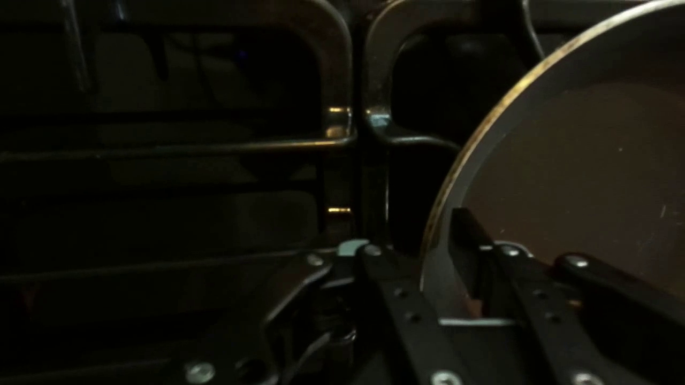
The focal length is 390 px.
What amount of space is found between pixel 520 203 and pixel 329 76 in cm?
10.7

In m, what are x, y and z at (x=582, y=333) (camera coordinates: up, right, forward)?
(-0.029, 0.050, 0.082)

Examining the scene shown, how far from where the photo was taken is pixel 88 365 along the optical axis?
0.178 metres

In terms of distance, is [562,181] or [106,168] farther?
[106,168]

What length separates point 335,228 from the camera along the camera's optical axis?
0.198 m

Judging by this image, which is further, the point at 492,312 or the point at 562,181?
the point at 562,181

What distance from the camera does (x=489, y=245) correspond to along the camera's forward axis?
13.3 cm

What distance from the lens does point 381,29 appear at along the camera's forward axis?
17.6cm

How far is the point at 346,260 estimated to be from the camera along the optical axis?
0.131 m

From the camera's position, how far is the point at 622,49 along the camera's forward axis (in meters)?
0.157

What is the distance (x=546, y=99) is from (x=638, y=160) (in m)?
0.060

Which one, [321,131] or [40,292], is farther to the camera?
[40,292]

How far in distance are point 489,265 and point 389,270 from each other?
34mm

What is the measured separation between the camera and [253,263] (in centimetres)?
17.4

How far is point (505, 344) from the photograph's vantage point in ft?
0.290

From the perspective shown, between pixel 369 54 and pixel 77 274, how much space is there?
0.155m

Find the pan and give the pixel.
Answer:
(578, 161)

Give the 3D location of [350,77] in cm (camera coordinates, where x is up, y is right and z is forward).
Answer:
(5.3, 0.3, 18.0)
